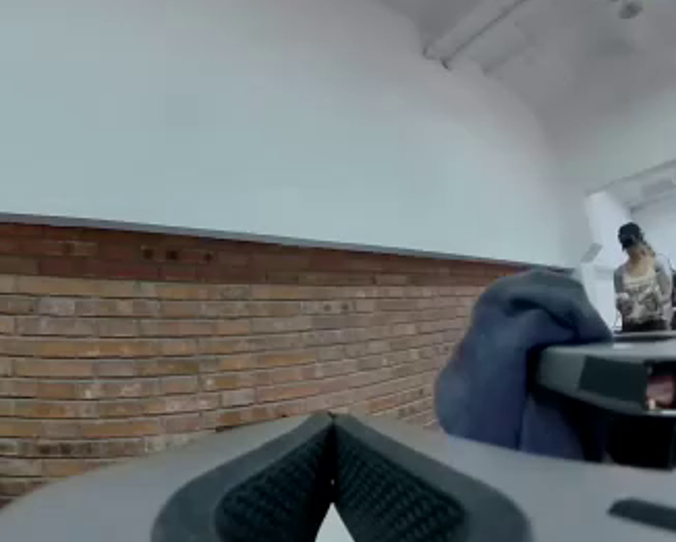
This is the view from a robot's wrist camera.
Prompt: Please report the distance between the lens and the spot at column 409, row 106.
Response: 152 cm

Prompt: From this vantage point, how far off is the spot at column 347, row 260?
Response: 131 cm

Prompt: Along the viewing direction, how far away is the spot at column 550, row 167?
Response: 265 cm

